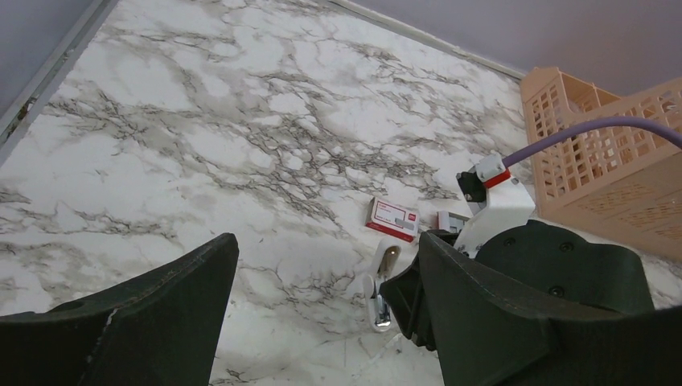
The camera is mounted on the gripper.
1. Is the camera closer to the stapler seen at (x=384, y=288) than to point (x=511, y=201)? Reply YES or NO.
NO
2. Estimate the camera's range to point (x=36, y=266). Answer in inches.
12.9 inches
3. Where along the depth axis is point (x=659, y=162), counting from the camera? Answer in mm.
420 millimeters
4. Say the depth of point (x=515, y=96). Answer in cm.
69.5 centimeters
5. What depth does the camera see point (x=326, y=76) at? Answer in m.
0.552 meters
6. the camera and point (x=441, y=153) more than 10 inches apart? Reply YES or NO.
YES
